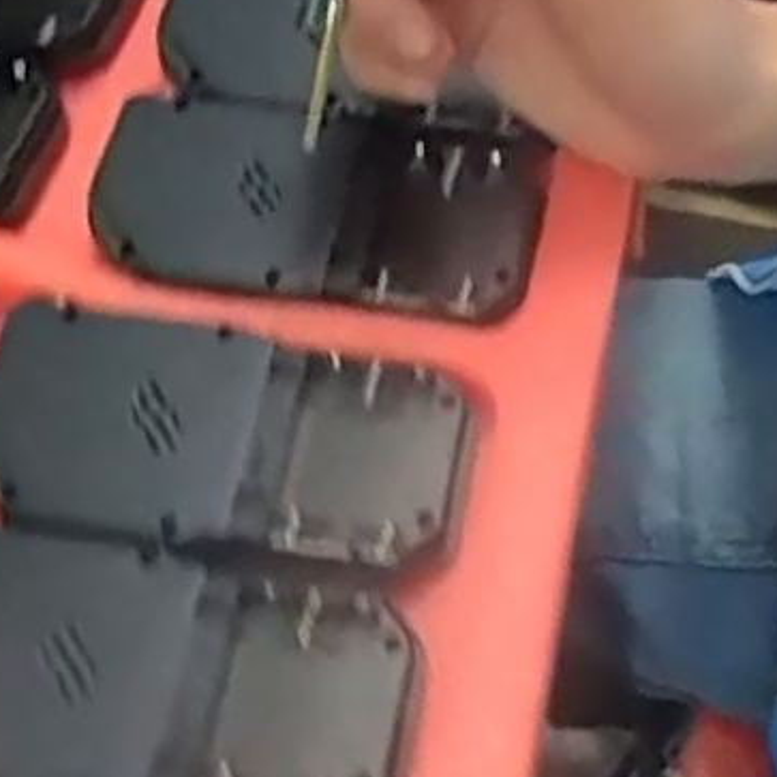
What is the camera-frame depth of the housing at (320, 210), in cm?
35.2
